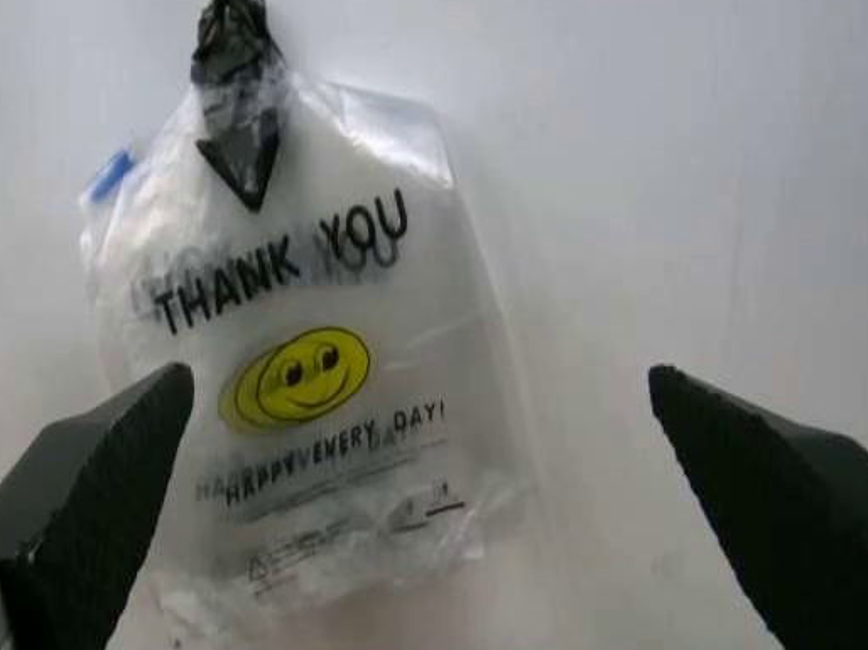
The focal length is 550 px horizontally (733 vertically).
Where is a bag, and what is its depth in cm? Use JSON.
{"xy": [282, 247], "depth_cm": 48.6}
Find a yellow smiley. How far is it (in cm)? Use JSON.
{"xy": [301, 379], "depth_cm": 50.9}
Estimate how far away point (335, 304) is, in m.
0.49
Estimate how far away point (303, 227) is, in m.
0.48
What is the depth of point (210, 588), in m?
0.53
